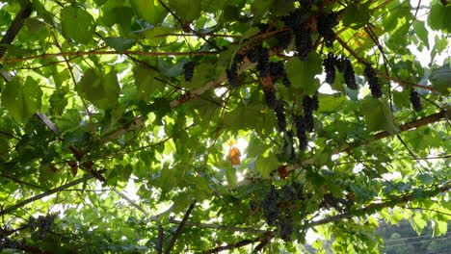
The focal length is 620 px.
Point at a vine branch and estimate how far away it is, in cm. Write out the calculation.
Pixel: (220, 227)
Endpoints: (169, 220), (270, 231)
Size in pixels = √((270 - 169)² + (231 - 220)²) = 102 px
Actual size ≈ 46.8 cm
Depth = focal length × actual size / size in pixels = 620 × 46.8 / 102 = 284.5 cm
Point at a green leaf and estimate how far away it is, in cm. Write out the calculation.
Pixel: (99, 88)
Endpoints: (80, 80), (118, 97)
Size in pixels = √((118 - 80)² + (97 - 80)²) = 42 px
Actual size ≈ 10.5 cm
Depth = focal length × actual size / size in pixels = 620 × 10.5 / 42 = 155.0 cm
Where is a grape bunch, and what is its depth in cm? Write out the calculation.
Pixel: (279, 210)
Endpoints: (275, 187), (283, 240)
Size in pixels = √((283 - 275)² + (240 - 187)²) = 54 px
Actual size ≈ 20.9 cm
Depth = focal length × actual size / size in pixels = 620 × 20.9 / 54 = 240.0 cm
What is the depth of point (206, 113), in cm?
186.2
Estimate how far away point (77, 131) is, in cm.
196.2
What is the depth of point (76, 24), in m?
1.48
